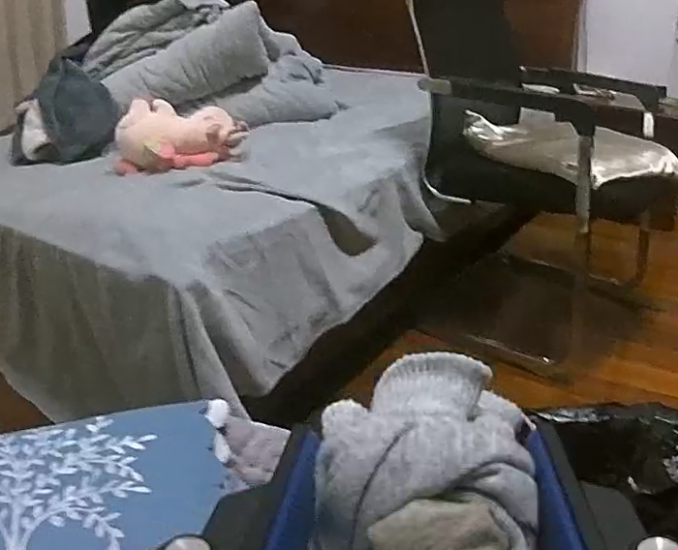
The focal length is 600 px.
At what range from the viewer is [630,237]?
78.26 inches

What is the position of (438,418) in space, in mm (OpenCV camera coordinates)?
(18, 27, 110)

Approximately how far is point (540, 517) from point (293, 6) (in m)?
3.218

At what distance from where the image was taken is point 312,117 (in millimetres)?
1691

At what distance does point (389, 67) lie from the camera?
2.740 metres

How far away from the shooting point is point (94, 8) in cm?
273.8

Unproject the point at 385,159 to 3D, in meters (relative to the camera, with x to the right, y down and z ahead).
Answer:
(0.100, -0.261, 1.328)

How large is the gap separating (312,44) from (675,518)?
3010mm

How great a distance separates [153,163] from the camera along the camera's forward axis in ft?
4.080

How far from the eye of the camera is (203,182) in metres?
1.133

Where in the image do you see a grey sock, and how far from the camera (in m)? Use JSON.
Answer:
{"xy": [420, 514], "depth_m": 0.095}

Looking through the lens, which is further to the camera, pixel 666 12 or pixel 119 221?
pixel 666 12

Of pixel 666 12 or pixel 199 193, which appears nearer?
pixel 199 193

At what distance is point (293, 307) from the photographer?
1.062 meters

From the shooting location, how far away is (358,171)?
1.239m

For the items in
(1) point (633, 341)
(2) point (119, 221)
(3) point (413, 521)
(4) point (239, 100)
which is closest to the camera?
(3) point (413, 521)

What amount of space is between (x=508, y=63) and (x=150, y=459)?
142.6cm

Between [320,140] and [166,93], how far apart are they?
0.529 m

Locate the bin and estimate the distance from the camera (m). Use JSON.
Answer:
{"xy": [662, 448], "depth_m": 0.329}
